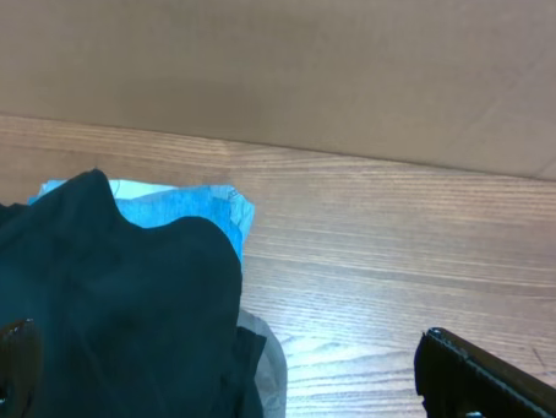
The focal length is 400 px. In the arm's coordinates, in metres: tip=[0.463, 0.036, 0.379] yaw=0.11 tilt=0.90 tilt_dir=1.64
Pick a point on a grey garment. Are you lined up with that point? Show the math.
Grey garment: at (272, 365)
Where the gripper would land if lowered straight down: (213, 373)
Error right in the image ≈ 0.054 m
Error up in the image ≈ 0.010 m
Image right, in the arm's axes = (cos(yaw), sin(yaw)) = (cos(0.11), sin(0.11)) = (0.994, 0.110)
Image up, in the arm's axes = (-sin(yaw), cos(yaw)) = (-0.110, 0.994)
Move = error right × image right + error up × image up = 0.054 × (0.994, 0.110) + 0.010 × (-0.110, 0.994) = (0.053, 0.016) m
Goal = tip + move = (0.463, 0.036) + (0.053, 0.016) = (0.516, 0.052) m
Length of the move = √(0.053² + 0.016²) = 0.055 m
Lined up (within 0.02 m)? 0.055 ≥ 0.02, so no
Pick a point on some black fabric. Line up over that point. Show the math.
Black fabric: at (125, 289)
Where the gripper would land if lowered straight down: (213, 373)
Error right in the image ≈ -0.064 m
Error up in the image ≈ 0.052 m
Image right, in the arm's axes = (cos(yaw), sin(yaw)) = (cos(0.11), sin(0.11)) = (0.994, 0.110)
Image up, in the arm's axes = (-sin(yaw), cos(yaw)) = (-0.110, 0.994)
Move = error right × image right + error up × image up = -0.064 × (0.994, 0.110) + 0.052 × (-0.110, 0.994) = (-0.069, 0.045) m
Goal = tip + move = (0.463, 0.036) + (-0.069, 0.045) = (0.394, 0.081) m
Length of the move = √((-0.069)² + 0.045²) = 0.082 m
Lined up already (within 0.02 m)? 0.082 ≥ 0.02, so no
